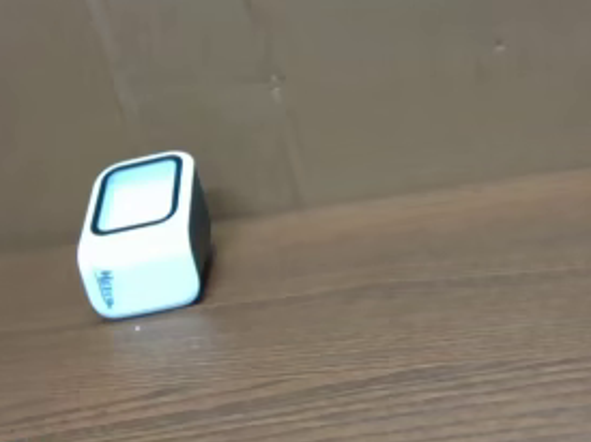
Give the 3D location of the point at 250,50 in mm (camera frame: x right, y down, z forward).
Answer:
(-38, -147, 604)

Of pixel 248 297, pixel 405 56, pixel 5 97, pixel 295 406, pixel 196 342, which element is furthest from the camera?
pixel 5 97

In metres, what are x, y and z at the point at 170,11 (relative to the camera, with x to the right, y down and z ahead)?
(-0.106, -0.179, 0.603)

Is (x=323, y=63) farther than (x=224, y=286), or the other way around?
(x=323, y=63)

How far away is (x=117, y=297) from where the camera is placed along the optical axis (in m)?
0.53

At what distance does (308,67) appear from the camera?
0.60 meters

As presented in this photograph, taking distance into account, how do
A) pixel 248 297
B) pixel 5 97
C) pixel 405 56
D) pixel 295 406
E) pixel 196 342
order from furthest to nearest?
1. pixel 5 97
2. pixel 405 56
3. pixel 248 297
4. pixel 196 342
5. pixel 295 406

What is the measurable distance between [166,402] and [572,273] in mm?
273

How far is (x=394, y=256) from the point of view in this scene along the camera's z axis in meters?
0.53

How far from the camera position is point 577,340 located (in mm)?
389

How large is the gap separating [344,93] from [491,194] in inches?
5.96

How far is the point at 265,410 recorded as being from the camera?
1.317ft

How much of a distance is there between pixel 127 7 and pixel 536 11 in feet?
1.12

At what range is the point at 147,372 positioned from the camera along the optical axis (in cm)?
47.0

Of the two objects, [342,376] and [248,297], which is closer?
[342,376]

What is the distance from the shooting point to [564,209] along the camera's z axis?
530 millimetres

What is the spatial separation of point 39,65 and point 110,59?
73 mm

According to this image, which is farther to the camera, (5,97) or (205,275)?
(5,97)

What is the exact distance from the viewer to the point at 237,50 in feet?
1.99

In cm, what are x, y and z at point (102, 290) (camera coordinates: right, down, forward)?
(-14.7, 5.3, 53.3)

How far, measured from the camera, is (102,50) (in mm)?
634

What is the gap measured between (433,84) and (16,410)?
404 millimetres

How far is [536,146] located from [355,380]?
294mm
